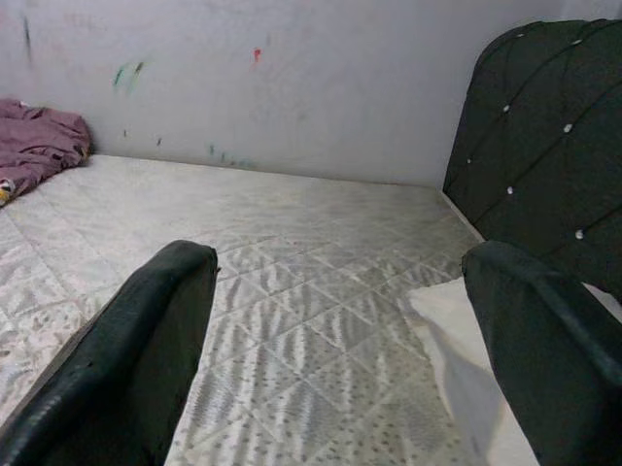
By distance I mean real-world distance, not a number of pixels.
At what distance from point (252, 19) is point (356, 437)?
1149 mm

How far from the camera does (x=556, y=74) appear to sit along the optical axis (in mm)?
846

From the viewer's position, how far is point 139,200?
105.6 centimetres

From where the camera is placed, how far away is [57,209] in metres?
0.966

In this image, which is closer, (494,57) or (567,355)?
(567,355)

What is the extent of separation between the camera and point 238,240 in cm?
92.2

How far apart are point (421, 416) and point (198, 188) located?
0.872 m

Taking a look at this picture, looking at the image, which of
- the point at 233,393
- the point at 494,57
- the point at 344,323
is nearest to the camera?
the point at 233,393

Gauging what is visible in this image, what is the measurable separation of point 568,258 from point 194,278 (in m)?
0.842

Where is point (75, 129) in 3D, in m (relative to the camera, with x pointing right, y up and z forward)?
(-0.755, 0.317, 1.259)

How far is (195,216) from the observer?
3.298 feet

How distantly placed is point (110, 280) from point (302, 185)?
68.7 cm

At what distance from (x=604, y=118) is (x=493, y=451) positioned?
0.611 metres

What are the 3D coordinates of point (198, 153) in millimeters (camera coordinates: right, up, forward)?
(-389, 258, 1360)

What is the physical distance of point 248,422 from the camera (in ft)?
1.667

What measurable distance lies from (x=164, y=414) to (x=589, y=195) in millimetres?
842

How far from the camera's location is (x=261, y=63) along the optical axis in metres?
1.238

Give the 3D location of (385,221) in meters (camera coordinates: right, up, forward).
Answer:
(0.205, 0.019, 1.104)

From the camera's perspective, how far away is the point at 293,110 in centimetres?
129.5

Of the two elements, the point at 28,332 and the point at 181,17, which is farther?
the point at 181,17

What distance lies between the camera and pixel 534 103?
904mm

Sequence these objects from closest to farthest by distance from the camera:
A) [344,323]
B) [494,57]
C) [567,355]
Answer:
[567,355] → [344,323] → [494,57]

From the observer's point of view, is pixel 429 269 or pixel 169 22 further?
pixel 169 22
